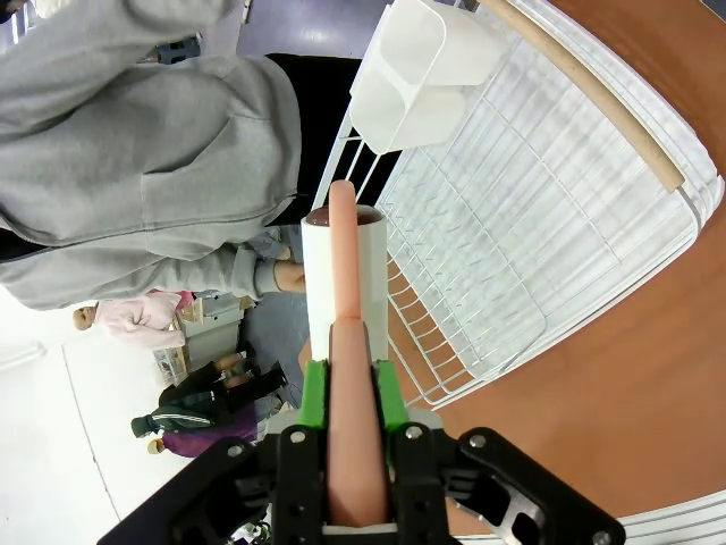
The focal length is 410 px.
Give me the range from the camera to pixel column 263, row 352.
4.77 m

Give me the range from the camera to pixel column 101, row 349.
4.80 m

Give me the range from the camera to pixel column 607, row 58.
0.29 m

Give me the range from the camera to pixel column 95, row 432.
4.29 m

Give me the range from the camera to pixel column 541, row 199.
0.42 m

